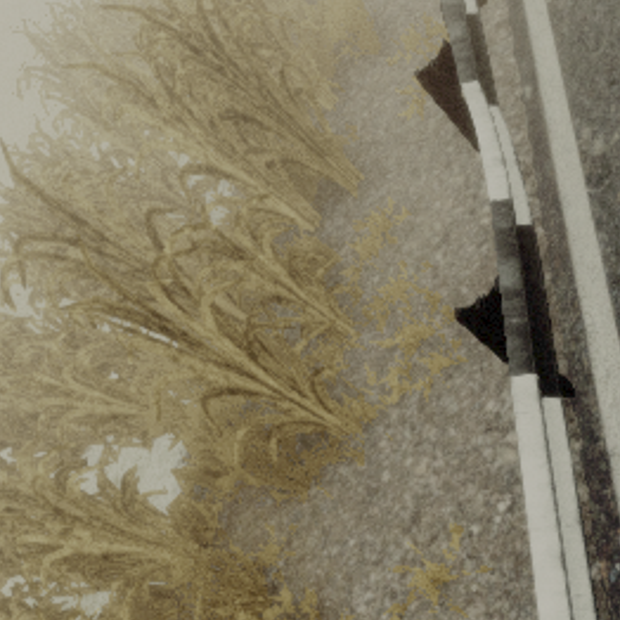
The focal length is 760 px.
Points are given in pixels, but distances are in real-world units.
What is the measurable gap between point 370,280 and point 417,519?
6.63 ft

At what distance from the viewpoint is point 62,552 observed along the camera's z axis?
470 centimetres

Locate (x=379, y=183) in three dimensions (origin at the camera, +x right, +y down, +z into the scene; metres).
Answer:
(0.60, -0.95, 6.11)

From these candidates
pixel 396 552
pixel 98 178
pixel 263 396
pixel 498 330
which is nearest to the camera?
pixel 498 330

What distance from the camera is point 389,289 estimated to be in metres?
5.08

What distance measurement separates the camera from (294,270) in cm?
510

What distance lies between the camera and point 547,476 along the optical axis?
96.4 inches

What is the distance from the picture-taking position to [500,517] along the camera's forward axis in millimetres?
3623

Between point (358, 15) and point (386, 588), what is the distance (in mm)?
5052

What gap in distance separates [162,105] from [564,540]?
396 cm

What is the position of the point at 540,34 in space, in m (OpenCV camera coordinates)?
(1.64, -1.88, 5.31)

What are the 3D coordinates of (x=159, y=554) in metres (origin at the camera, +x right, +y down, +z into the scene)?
(-0.93, 1.62, 5.01)

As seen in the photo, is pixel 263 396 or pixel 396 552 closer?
pixel 396 552

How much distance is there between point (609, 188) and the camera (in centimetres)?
404

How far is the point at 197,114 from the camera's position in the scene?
6.27 meters

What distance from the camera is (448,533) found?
381 cm

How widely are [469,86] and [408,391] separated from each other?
5.83ft

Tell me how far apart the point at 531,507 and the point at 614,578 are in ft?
2.95

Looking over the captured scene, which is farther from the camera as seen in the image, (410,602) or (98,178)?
(98,178)

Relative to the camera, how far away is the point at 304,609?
402 centimetres

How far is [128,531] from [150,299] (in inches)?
65.0

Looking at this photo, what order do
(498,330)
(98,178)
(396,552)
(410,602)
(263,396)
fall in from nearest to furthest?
(498,330) < (410,602) < (396,552) < (263,396) < (98,178)

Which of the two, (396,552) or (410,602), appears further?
(396,552)
